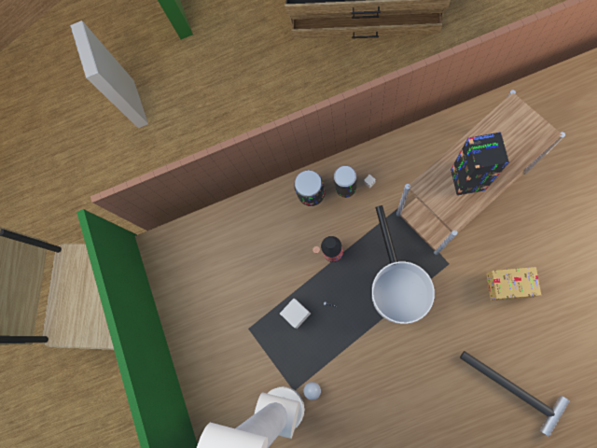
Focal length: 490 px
Which of the bottle near x=332, y=248 and the box near x=478, y=163 is at the front, depth-wise?
=> the box
Which of the spot at pixel x=389, y=296 and the spot at pixel x=320, y=154 is at the front, depth-wise?
=> the spot at pixel x=389, y=296
Which of the spot at pixel x=379, y=403 and the spot at pixel x=265, y=413 is at the front, depth-wise?
=> the spot at pixel x=265, y=413
How distant is the bottle near x=332, y=248 from the spot at pixel x=270, y=401? Round it.
=> 0.4 m
So how far away from us is the hammer near x=522, y=394 in this picture? Round it.
=> The hammer near x=522, y=394 sits about 1.3 m away.
Camera distance of the jar near x=310, y=188? Round it.
=> Looks like 1.4 m.
Camera distance of the spot at pixel x=423, y=278? Round it.
=> Somewhere near 1.4 m.
